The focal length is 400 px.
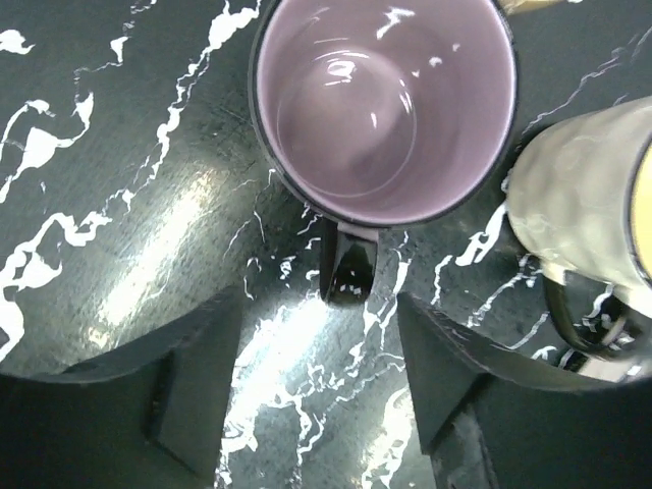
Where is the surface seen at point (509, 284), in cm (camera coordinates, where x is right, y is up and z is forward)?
(10.9, -2.2, 23.6)

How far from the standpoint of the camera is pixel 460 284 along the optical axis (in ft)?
0.760

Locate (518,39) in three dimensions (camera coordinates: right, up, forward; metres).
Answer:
(0.104, 0.114, 0.215)

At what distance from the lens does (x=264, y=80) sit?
0.122 metres

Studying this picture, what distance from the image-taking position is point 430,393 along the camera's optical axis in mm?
109

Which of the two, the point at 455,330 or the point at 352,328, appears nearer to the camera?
the point at 455,330

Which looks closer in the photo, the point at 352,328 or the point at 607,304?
the point at 352,328

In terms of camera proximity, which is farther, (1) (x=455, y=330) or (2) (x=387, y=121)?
(2) (x=387, y=121)

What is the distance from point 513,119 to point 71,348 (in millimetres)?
232

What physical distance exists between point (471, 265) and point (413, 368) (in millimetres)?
120

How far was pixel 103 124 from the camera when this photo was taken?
19.3cm

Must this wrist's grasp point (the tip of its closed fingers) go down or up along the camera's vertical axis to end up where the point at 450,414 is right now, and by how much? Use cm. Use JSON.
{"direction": "down", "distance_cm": 2.0}

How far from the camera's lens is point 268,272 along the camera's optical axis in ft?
0.706

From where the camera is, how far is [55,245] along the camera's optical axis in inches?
7.81

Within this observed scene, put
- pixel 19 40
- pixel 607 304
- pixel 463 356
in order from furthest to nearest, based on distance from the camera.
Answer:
pixel 607 304 > pixel 19 40 > pixel 463 356

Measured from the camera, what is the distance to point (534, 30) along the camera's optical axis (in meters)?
0.216

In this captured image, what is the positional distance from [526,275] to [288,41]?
0.187 m

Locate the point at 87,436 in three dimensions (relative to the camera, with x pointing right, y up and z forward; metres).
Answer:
(-0.033, -0.026, 0.055)

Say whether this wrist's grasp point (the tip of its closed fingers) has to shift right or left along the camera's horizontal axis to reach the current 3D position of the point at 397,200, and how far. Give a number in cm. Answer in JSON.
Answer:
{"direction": "right", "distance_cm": 3.0}

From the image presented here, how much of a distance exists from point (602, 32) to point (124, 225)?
0.923 ft

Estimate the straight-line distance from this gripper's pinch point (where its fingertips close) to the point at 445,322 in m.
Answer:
0.053

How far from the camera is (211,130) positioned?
0.201 metres

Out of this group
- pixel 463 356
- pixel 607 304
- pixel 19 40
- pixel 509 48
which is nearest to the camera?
pixel 463 356

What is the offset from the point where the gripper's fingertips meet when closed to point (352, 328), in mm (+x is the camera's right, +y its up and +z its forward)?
(16, -26, 77)

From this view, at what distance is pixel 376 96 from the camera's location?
0.198 metres

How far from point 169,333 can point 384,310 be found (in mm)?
150

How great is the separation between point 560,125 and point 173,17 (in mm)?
201
